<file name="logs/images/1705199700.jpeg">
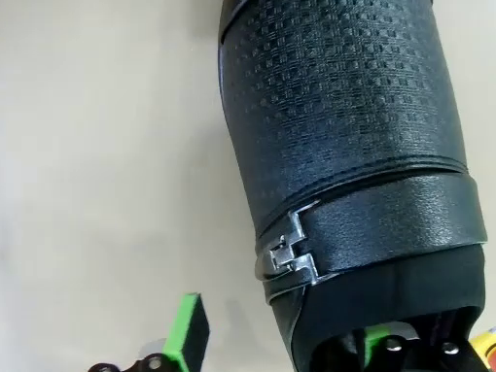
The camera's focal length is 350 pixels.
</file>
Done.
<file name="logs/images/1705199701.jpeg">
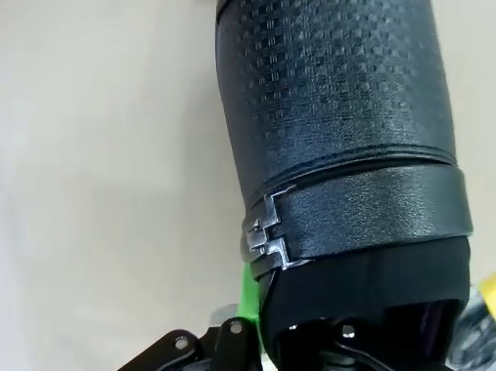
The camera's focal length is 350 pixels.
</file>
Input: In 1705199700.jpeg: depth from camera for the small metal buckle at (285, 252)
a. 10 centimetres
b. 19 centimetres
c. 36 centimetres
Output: a. 10 centimetres
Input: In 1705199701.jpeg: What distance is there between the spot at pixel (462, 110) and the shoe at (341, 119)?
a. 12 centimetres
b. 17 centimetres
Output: a. 12 centimetres
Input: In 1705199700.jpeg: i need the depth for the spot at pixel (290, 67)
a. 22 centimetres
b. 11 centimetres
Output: b. 11 centimetres
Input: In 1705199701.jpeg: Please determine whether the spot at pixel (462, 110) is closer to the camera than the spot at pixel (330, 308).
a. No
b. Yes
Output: a. No
